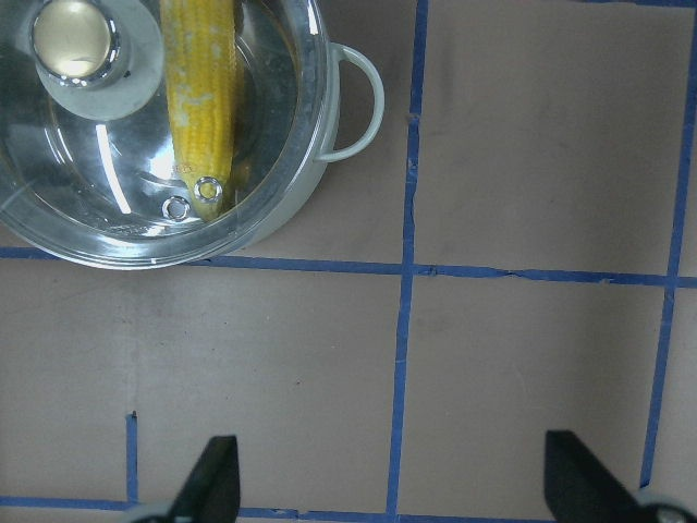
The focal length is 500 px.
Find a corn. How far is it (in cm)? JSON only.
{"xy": [202, 75], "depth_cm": 34.2}
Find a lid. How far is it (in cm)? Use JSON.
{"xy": [124, 147], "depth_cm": 37.2}
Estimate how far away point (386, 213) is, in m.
0.447
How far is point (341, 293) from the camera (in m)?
0.455
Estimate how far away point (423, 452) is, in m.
0.473
